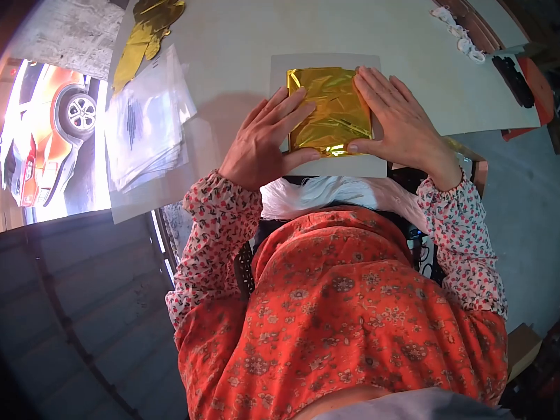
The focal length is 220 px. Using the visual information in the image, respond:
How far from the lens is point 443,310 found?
17.8 centimetres

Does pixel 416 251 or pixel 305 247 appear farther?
pixel 416 251

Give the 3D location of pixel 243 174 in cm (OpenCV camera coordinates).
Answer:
(-4.3, -4.2, 25.0)

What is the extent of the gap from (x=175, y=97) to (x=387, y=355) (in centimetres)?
47.7

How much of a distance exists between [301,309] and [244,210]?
13.6cm

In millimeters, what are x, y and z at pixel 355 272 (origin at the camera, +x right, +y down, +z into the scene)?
(96, 81, 258)

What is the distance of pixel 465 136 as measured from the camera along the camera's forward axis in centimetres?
86.3

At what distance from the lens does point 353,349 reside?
0.175 metres

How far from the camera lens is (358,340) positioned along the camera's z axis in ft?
0.605

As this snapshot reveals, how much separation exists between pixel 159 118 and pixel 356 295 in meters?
0.423

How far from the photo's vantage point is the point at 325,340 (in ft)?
0.650

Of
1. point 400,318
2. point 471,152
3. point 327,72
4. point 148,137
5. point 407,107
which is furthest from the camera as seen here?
point 471,152

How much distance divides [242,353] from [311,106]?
0.317 m

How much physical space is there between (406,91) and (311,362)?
357 millimetres

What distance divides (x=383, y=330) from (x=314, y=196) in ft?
1.097

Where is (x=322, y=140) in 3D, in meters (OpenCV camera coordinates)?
(0.056, -0.093, 0.275)

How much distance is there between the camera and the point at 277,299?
0.253 metres

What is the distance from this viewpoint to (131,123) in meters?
0.342

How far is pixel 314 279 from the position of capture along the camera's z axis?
27.1cm

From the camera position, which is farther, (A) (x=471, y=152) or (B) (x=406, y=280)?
(A) (x=471, y=152)

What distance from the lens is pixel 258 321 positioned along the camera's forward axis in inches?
9.25

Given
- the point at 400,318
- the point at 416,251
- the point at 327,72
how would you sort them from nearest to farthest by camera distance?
the point at 400,318 < the point at 327,72 < the point at 416,251
